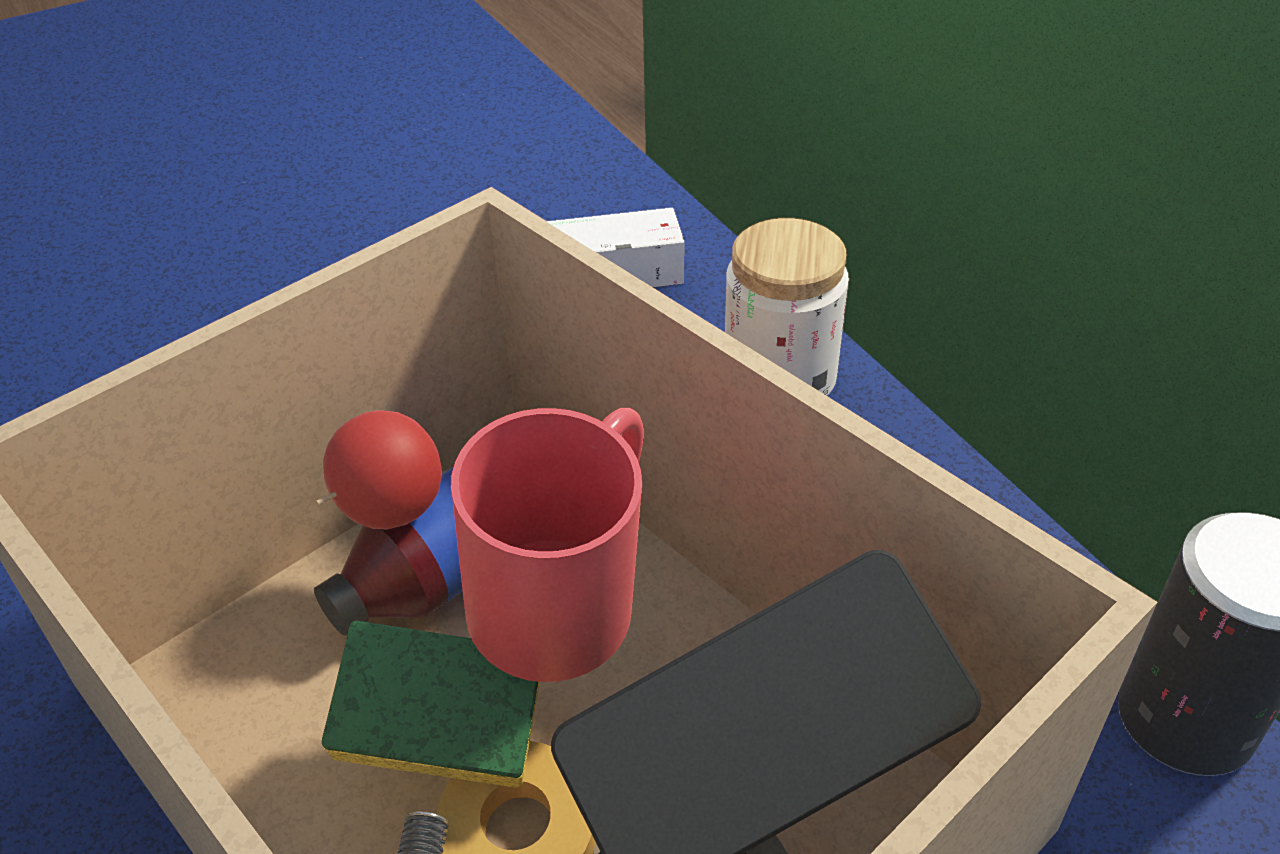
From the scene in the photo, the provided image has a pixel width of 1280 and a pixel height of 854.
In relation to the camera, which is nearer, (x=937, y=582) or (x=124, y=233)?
(x=937, y=582)

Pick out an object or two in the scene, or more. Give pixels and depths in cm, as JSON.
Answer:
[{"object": "sponge", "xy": [428, 707], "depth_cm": 53.3}]

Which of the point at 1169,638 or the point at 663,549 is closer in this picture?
the point at 1169,638

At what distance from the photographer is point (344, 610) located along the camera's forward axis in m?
0.613

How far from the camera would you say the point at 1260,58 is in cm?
84.2

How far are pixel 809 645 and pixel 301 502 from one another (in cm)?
32.2

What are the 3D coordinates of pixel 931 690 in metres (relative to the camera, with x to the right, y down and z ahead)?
(0.113, 0.102, 0.466)

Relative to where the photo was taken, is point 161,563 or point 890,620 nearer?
point 890,620

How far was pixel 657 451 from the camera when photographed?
647 mm

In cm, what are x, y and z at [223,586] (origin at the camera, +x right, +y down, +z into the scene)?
(-22.7, 8.7, 65.8)

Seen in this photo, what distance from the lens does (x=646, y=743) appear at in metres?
0.473

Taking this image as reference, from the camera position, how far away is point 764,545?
61.3cm

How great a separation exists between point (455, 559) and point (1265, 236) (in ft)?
2.135

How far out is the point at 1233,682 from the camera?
52.7 centimetres

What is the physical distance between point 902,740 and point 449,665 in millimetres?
203

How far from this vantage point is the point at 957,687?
46.5cm

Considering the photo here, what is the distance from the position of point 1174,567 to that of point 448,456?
1.340 ft

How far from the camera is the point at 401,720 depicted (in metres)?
0.530
